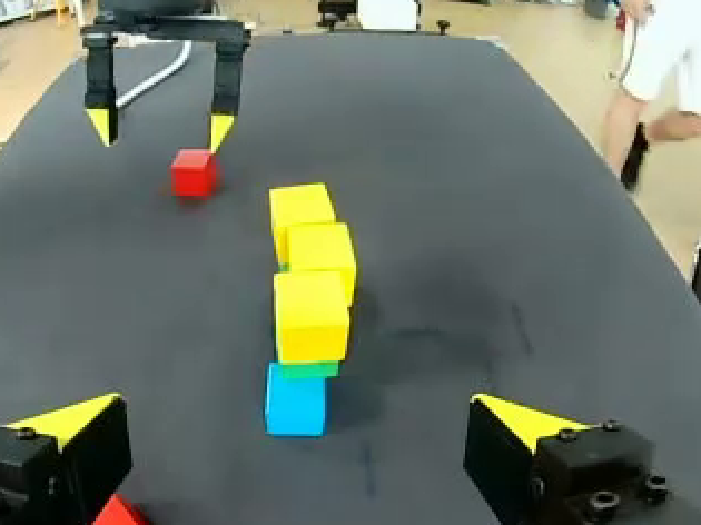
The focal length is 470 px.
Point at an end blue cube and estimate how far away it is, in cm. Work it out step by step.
Pixel: (292, 399)
Edges: (265, 399), (326, 399)
Span in the image = 326 - 265 = 61 px
Physical span ≈ 3.0 cm
Depth = focal length * physical span / span in the image = 470 * 3.0 / 61 = 23.1 cm
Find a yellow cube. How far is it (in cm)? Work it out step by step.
Pixel: (312, 314)
Edges: (311, 272), (311, 361)
Span in the image = 361 - 272 = 89 px
Physical span ≈ 4.0 cm
Depth = focal length * physical span / span in the image = 470 * 4.0 / 89 = 21.1 cm
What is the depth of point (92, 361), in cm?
27.2
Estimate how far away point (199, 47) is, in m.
0.64
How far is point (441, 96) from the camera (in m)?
0.53
